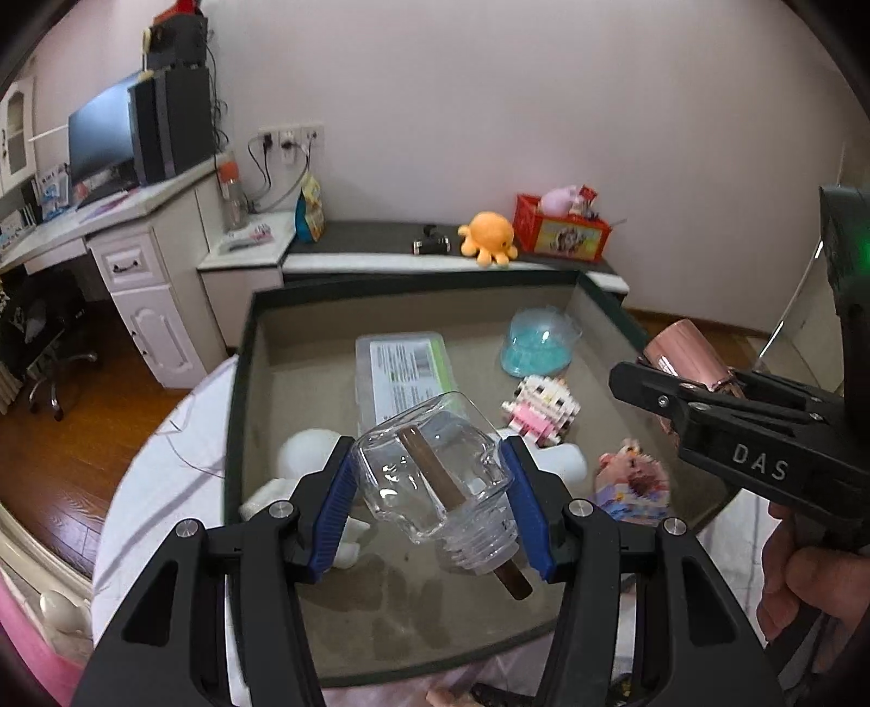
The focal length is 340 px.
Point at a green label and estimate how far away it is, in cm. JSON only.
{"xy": [405, 374], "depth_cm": 19.9}
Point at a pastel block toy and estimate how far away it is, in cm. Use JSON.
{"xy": [633, 481], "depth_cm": 16.5}
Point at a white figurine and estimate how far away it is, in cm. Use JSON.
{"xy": [309, 451], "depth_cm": 14.3}
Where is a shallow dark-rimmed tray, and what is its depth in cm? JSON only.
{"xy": [238, 380], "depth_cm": 16.3}
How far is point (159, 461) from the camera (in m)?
0.17
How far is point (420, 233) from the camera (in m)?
1.13
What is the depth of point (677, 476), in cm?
18.1
